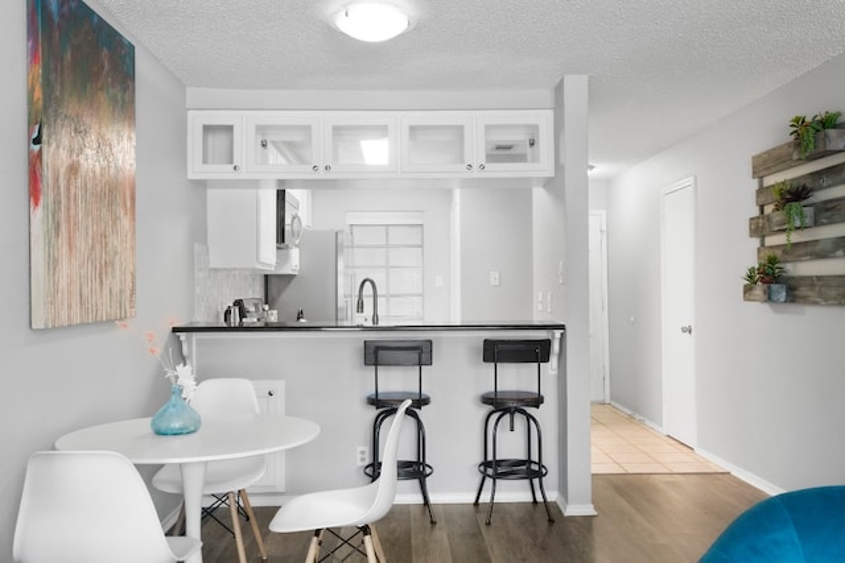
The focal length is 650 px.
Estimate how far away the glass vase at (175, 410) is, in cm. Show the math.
Opposite edges: (175, 384), (175, 436)
Actual span ≈ 18.6 cm
Apparent span = 436 - 384 = 52 px
Distance = focal length × actual span / apparent span = 650 × 18.6 / 52 = 232.5 cm
